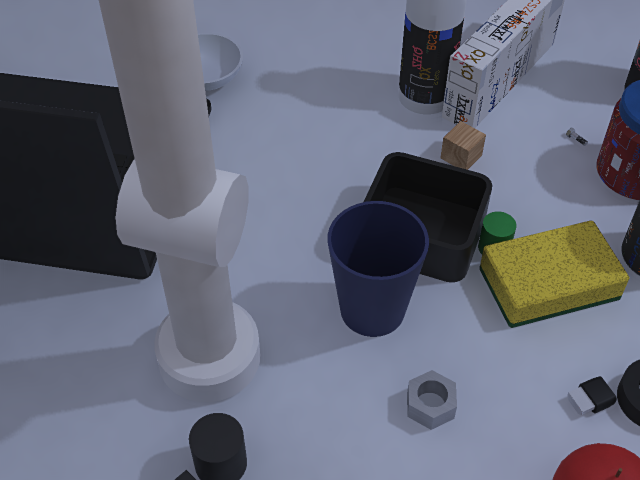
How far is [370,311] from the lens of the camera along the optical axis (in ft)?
2.54

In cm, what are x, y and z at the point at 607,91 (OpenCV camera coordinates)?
(31.3, -16.2, 101.5)

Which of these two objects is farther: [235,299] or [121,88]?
[235,299]

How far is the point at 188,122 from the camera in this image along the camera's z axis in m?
0.56

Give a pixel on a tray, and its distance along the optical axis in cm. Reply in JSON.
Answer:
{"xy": [437, 207], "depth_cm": 90.6}

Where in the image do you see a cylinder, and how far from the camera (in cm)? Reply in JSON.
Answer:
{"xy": [218, 447], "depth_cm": 70.1}

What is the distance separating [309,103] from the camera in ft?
3.29

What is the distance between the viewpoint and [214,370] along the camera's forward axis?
2.472ft

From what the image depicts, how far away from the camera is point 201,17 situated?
109.6cm

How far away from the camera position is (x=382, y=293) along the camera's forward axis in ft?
2.46

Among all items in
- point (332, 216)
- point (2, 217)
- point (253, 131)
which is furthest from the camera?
point (253, 131)

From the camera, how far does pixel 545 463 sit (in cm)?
74.0

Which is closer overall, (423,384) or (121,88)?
(121,88)

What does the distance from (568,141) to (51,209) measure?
0.52 m

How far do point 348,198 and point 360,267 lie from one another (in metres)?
0.11

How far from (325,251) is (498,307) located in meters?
0.17

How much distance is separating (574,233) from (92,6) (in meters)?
0.63

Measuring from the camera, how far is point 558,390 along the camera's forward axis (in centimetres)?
78.2

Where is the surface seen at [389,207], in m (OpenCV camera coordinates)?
(0.058, -0.027, 0.780)
